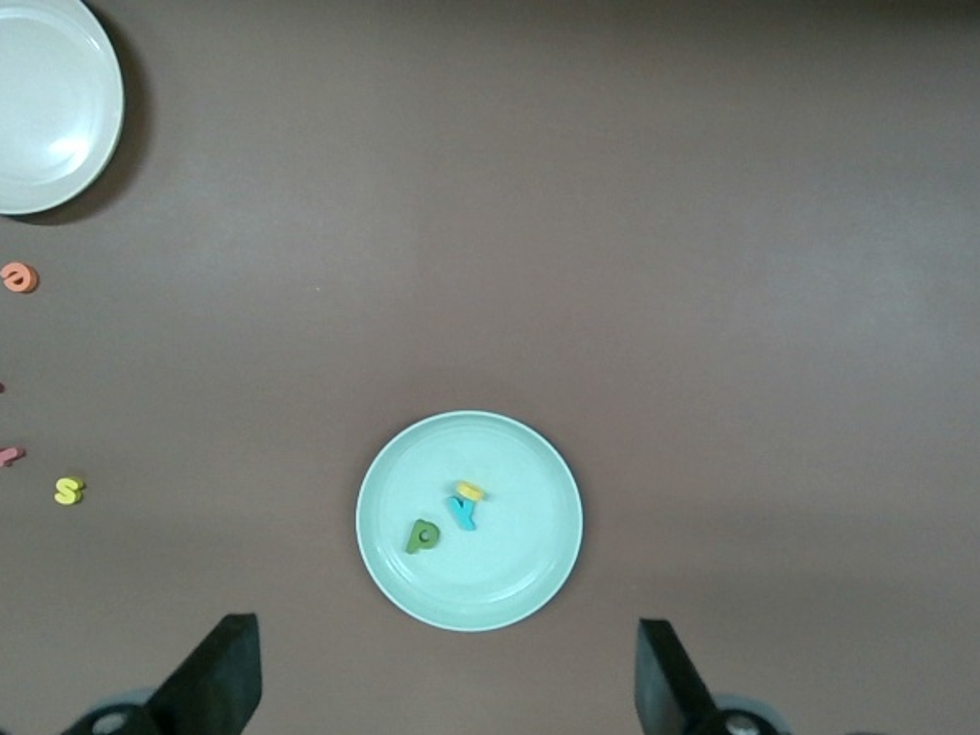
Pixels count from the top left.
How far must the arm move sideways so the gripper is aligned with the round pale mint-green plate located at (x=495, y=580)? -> 15 millimetres to the right
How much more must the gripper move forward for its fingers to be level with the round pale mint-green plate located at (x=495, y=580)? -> 406 millimetres
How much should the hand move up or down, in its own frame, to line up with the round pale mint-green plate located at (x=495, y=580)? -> 153 millimetres down
